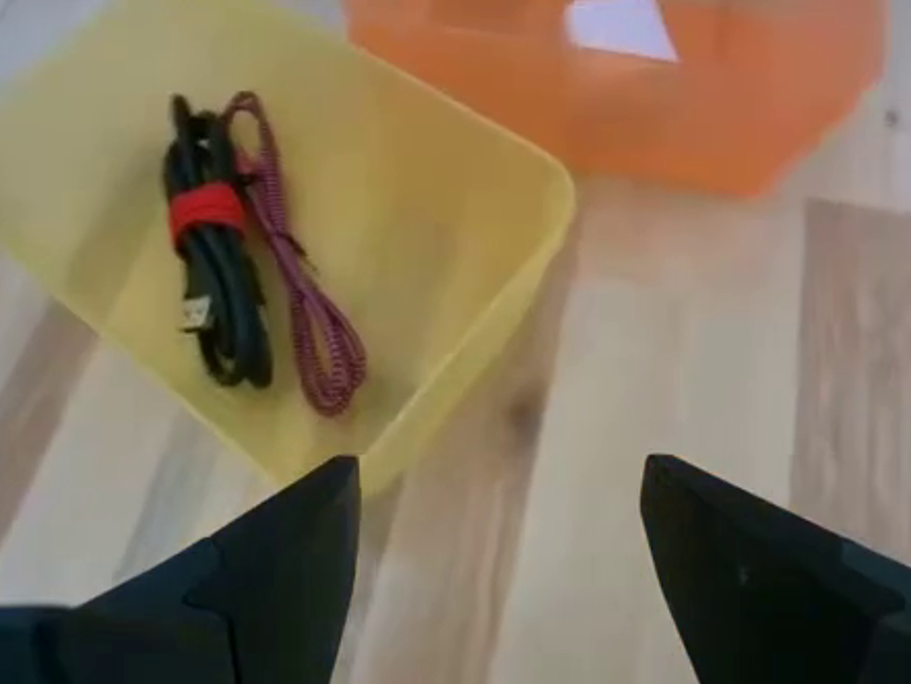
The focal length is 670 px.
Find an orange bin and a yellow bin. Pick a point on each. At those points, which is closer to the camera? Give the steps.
Orange bin: at (678, 87), depth ≈ 23.0 cm
Yellow bin: at (430, 199), depth ≈ 26.3 cm
Depths: 23.0 < 26.3
Answer: orange bin
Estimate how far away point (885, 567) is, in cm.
6.8
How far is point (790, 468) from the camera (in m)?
0.232
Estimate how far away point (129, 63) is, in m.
0.257
